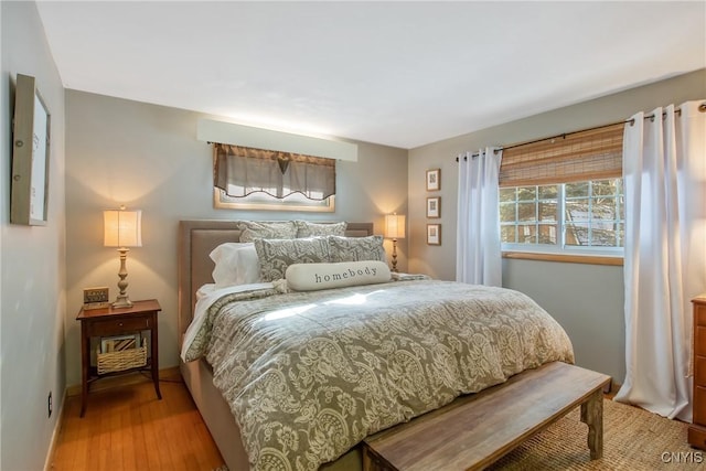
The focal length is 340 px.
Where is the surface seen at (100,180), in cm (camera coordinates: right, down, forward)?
(-193, -42, 263)

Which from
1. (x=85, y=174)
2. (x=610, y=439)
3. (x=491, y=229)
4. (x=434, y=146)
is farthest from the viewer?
(x=434, y=146)

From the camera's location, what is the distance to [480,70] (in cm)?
224

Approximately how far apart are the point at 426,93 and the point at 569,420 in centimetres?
246

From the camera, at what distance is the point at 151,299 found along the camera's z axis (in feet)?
9.19

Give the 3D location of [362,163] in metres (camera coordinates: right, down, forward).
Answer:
(0.11, -0.84, 4.02)

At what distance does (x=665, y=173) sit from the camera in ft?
7.66

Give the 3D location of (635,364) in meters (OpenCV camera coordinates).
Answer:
(2.00, 0.91, 2.43)

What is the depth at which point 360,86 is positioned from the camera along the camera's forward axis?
8.21 ft

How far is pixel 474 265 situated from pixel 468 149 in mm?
1244

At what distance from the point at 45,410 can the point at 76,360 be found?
3.15ft

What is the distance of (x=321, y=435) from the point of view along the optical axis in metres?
1.17

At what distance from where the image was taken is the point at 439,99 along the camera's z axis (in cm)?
276

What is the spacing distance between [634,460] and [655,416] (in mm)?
677

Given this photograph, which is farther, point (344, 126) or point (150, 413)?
point (344, 126)

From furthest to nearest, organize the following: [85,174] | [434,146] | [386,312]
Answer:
[434,146]
[85,174]
[386,312]

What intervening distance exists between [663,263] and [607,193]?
27.8 inches

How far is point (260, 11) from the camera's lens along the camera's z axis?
1.65 m

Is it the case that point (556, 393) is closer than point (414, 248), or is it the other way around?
point (556, 393)

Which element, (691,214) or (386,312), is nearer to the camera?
(386,312)

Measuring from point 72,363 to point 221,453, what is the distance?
1.60 m

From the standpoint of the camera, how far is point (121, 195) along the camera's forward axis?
2707 mm

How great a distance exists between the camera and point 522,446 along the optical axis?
194 centimetres
